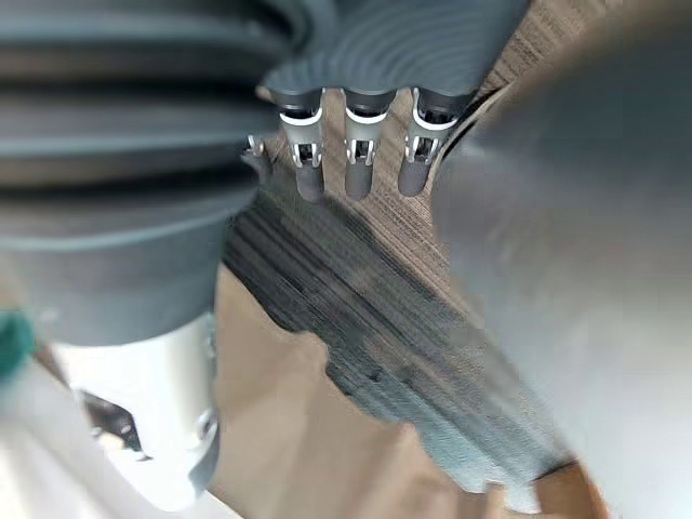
| lens-to-spot at (114,393) distance | 2.6 inches |
| camera depth of the spot at (377,51) | 2.6 inches |
| the spot at (600,49) distance from viewpoint | 3.6 inches |
